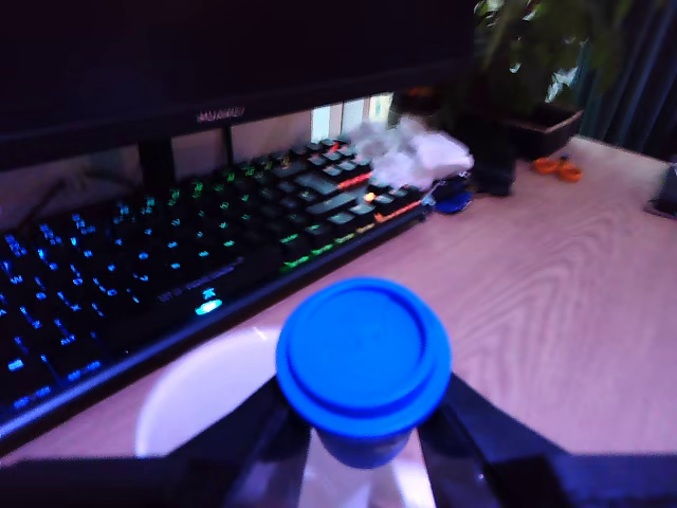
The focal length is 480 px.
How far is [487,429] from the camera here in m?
0.084

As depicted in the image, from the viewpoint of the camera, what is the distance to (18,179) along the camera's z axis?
32.5 centimetres

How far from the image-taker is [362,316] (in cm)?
10.3

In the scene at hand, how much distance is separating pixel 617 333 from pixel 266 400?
12.17 inches

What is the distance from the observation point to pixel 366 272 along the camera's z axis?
35.8 cm

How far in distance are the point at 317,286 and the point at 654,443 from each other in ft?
0.717

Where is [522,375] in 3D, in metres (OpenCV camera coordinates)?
(0.109, 0.071, 0.291)

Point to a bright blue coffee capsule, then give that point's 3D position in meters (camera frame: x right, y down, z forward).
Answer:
(363, 360), at (0.004, 0.020, 0.095)

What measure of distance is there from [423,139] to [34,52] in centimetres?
34.5

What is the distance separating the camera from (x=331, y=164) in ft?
1.411

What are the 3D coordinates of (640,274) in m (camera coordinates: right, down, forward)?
(0.243, 0.014, 0.390)

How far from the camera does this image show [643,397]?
0.936ft

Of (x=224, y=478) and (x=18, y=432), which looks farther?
(x=18, y=432)

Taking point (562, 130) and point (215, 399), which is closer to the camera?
point (215, 399)

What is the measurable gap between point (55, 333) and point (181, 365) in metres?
0.100

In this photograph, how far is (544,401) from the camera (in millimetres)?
276

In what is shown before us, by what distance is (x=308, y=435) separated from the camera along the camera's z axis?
0.372 feet

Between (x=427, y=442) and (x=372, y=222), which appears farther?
(x=372, y=222)
